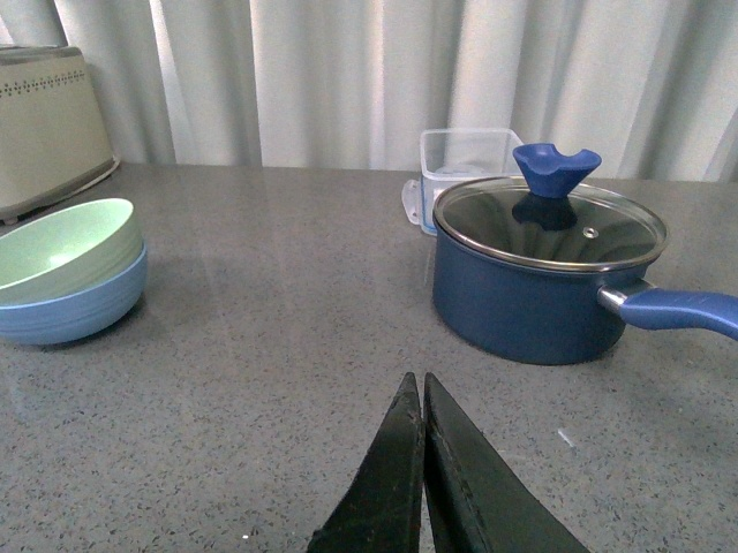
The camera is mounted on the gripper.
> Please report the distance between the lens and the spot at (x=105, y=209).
40.7 centimetres
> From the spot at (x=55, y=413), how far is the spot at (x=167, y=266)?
20.1 centimetres
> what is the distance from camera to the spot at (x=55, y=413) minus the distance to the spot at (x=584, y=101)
-36.6 centimetres
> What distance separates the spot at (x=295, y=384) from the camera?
32.7 centimetres
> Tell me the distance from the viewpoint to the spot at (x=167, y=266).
47.5 centimetres
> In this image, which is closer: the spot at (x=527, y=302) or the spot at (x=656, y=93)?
The spot at (x=527, y=302)
